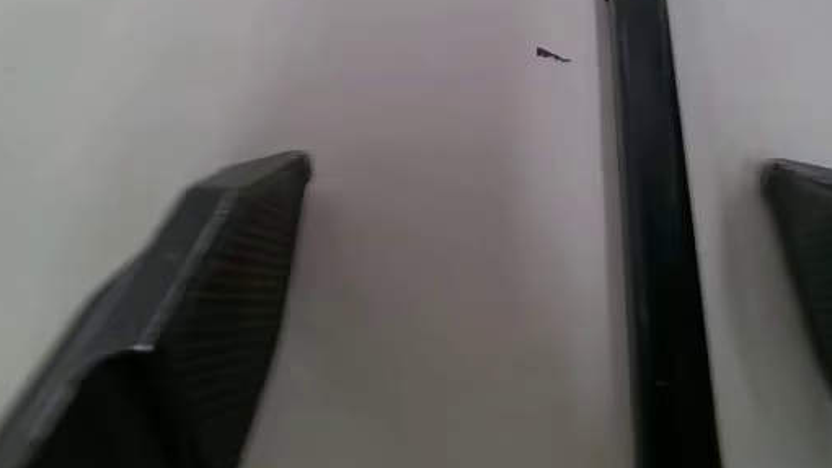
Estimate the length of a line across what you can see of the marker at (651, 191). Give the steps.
Physical size ≈ 1.0 cm
Opposite edges: (620, 195), (688, 187)
Size in pixels = sqrt((688 - 620)^2 + (195 - 187)^2) = 68 px
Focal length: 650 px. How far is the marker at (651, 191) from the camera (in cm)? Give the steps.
Distance = focal length * physical size / size in pixels = 650 * 1.0 / 68 = 9.6 cm
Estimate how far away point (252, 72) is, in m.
0.121
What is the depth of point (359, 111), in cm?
11.7
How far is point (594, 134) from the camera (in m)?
0.112
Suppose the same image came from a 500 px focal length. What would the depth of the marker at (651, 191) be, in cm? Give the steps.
Distance = focal length * physical size / size in pixels = 500 * 1.0 / 68 = 7.4 cm
